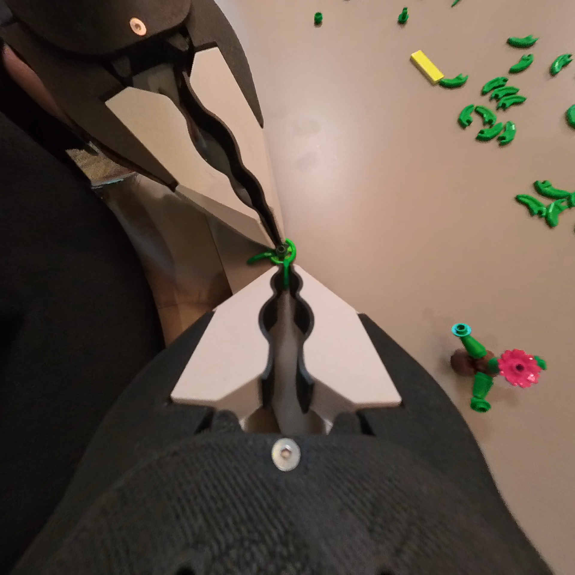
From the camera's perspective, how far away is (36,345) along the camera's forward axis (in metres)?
0.12

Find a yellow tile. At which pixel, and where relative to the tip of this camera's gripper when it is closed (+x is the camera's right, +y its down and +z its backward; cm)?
[426, 66], offset (10.5, -15.3, -3.0)

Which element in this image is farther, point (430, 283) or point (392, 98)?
point (392, 98)

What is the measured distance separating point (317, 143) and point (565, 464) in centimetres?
23.6

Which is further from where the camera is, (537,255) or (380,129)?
(380,129)

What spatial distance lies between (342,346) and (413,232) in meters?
0.12

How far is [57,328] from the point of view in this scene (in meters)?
0.13

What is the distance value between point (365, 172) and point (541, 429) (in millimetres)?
179

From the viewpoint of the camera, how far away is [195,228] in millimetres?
190

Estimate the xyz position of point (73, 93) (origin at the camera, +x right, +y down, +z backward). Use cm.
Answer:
(-8.7, -7.9, -9.8)

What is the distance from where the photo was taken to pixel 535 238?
0.15m

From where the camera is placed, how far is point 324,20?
0.21 m

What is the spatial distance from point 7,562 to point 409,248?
23.6cm

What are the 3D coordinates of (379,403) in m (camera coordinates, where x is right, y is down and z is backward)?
(0.024, 0.031, -0.064)

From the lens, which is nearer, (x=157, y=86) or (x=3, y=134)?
(x=157, y=86)

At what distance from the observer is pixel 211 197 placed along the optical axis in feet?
0.41

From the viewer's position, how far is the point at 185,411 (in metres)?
0.06

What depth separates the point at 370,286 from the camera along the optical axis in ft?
0.50
